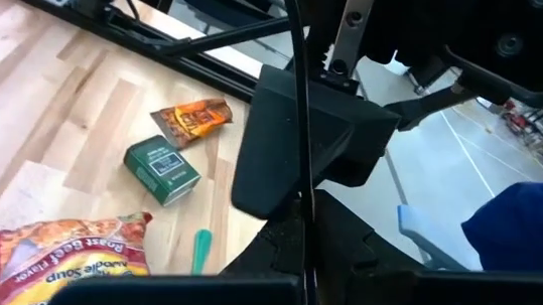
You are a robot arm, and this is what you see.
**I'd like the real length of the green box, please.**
About 3.4 in.

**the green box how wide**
About 2.3 in.

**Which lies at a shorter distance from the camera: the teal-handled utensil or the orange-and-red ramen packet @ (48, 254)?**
The orange-and-red ramen packet.

